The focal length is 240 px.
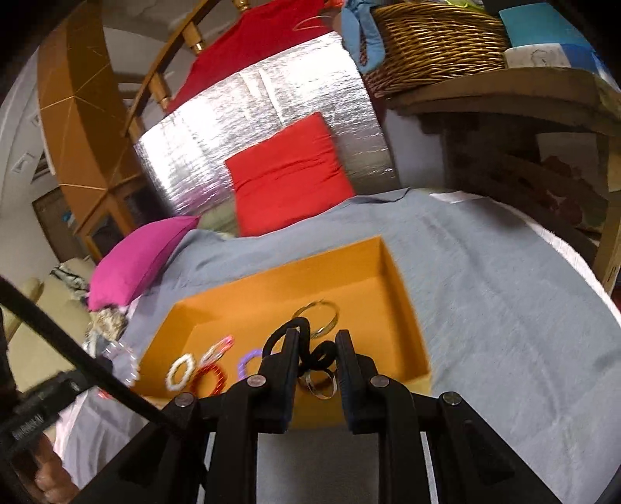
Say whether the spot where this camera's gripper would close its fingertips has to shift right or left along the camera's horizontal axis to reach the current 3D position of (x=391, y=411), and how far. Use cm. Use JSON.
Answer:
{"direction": "right", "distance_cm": 2.3}

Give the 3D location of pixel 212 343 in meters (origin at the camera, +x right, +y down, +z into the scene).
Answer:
(-0.160, 0.110, 0.339)

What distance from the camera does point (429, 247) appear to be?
0.320 metres

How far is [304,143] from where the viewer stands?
2.389 ft

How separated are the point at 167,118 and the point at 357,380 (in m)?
1.126

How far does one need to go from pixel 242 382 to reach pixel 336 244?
0.391 metres

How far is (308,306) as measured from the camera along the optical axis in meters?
0.321

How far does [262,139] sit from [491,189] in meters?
0.874

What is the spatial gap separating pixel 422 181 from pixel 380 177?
19.1 centimetres

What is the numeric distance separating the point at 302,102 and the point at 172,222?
2.041 feet

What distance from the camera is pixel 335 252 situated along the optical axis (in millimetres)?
305

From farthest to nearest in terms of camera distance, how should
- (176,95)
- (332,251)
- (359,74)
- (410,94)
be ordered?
(176,95)
(359,74)
(410,94)
(332,251)

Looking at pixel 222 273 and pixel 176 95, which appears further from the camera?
pixel 176 95

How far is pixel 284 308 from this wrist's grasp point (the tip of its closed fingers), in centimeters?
22.1

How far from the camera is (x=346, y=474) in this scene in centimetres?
14.0

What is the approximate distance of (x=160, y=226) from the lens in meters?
0.630

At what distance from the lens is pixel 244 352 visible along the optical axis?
0.968 ft

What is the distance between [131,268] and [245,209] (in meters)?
0.424

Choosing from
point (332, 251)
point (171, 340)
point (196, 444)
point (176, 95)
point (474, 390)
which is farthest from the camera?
point (176, 95)

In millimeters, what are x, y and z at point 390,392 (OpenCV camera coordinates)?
(26, 40, 71)

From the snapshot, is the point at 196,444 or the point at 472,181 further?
the point at 472,181

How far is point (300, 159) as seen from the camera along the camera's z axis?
0.727 metres

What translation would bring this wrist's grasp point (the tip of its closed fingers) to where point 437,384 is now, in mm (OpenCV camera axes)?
(109, 63, 46)

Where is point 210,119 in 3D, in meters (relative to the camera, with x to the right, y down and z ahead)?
(-0.408, -0.610, 0.733)

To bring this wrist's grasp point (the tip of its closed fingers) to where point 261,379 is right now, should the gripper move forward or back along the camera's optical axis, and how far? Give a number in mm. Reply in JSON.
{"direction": "back", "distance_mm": 51}

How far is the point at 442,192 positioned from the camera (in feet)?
1.610

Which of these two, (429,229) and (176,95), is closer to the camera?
(429,229)
